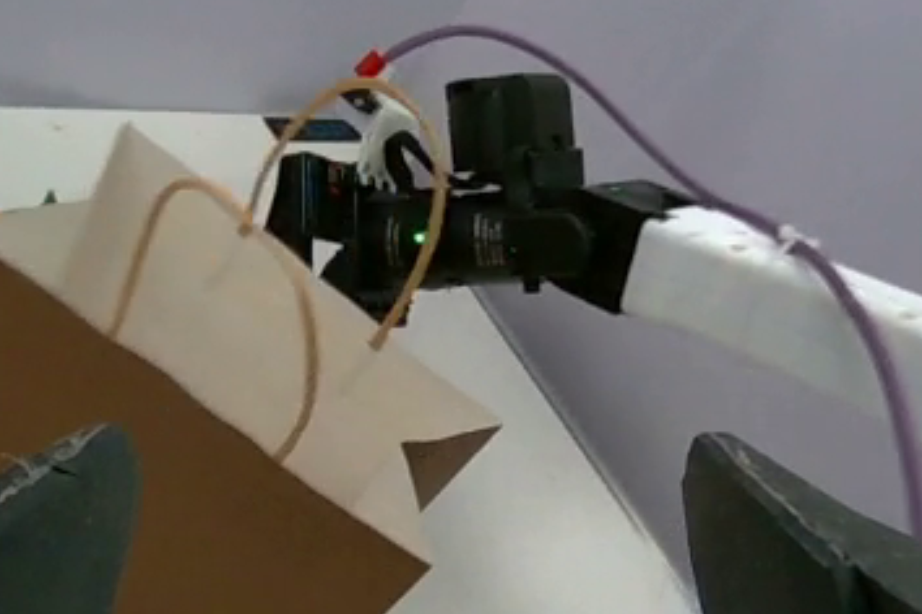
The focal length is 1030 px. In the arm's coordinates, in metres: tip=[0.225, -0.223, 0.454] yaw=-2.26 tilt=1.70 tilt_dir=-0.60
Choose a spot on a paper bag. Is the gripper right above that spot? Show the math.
Paper bag: pixel (238, 368)
Where the gripper would land: below the picture
Offset right in the picture ≈ 0.017 m
Offset up in the picture ≈ 0.179 m
Picture right, in the arm's axes = (cos(yaw), sin(yaw)) = (cos(-2.26), sin(-2.26)) = (-0.636, -0.772)
Picture up, in the arm's axes = (-sin(yaw), cos(yaw)) = (0.772, -0.636)
Move = offset right × picture right + offset up × picture up = 0.017 × (-0.636, -0.772) + 0.179 × (0.772, -0.636) = (0.127, -0.127) m
New position = tip + move = (0.225, -0.223) + (0.127, -0.127) = (0.352, -0.350) m
Length of the move = √(0.127² + (-0.127)²) = 0.180 m
Lined up (within 0.02 m)? 0.180 ≥ 0.02, so no
